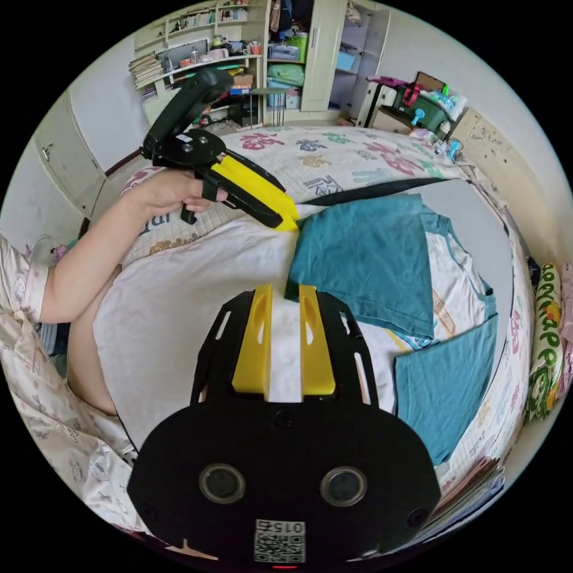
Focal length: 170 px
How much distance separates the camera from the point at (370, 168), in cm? 36.3
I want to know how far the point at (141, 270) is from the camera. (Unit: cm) 22.6
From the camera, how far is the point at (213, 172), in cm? 14.7
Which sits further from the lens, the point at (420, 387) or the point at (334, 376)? point at (420, 387)
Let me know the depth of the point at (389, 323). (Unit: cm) 19.9
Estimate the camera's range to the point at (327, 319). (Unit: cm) 8.9
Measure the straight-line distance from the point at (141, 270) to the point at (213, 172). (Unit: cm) 20.7
